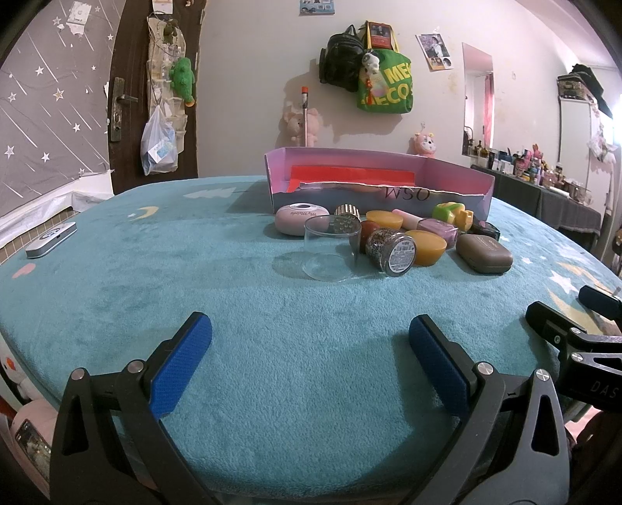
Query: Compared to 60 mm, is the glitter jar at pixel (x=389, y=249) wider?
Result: no
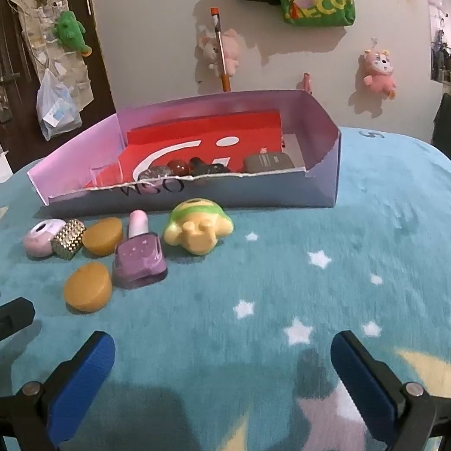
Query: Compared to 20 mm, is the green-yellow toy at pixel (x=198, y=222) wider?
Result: yes
